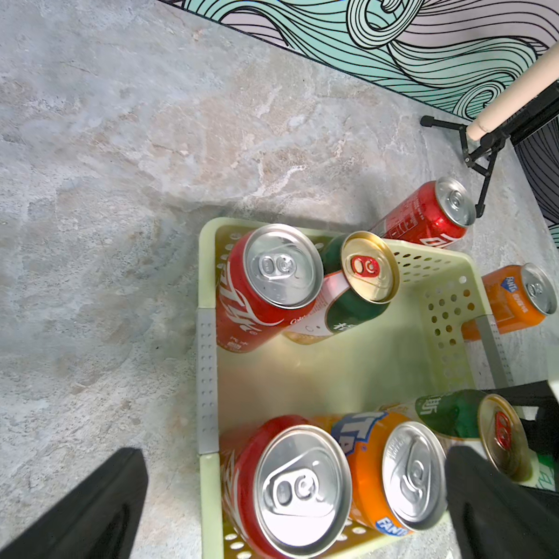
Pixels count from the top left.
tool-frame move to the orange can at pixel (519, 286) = 9 inches to the right, 2 inches down, 9 inches forward.
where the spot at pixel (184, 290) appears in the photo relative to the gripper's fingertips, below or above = Above.
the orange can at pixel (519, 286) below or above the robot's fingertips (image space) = Above.
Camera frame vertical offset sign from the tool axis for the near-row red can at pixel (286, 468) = Down.
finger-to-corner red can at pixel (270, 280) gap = 4 inches.
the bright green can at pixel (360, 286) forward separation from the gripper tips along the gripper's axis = 5 inches.
